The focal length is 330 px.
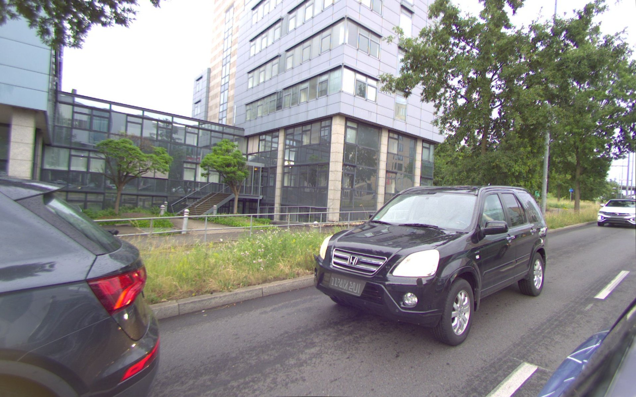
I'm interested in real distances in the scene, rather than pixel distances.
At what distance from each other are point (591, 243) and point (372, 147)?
17373 mm

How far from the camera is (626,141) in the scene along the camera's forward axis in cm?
2244

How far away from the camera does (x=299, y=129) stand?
100 ft

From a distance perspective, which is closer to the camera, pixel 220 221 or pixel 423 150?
pixel 220 221

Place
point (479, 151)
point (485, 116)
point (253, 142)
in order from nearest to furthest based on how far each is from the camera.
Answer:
point (485, 116) < point (479, 151) < point (253, 142)

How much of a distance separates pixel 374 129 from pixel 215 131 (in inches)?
647

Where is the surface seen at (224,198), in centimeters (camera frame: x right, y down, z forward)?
(-808, 27, 2974)

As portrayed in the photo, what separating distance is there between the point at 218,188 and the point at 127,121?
9985mm

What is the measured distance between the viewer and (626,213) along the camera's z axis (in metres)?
17.2

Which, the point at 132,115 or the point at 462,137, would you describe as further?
the point at 132,115

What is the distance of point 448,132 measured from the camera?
15.1 metres

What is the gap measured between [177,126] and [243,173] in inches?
407

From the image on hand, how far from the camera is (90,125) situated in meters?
27.1

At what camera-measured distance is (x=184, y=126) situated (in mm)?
31578

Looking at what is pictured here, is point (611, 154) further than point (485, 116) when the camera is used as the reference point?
Yes

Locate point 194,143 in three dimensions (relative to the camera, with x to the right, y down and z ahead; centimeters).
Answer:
(-1180, -488, 3267)

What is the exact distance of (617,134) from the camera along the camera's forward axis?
21093 mm

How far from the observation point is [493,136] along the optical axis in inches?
584

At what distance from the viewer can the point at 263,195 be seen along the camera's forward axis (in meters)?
32.5

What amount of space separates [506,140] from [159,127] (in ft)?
93.6

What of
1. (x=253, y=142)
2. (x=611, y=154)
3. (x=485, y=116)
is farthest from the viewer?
(x=253, y=142)

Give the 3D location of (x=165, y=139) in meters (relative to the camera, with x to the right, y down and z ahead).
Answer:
(-16.24, -5.80, 36.09)

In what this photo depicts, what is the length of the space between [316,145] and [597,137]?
61.4ft
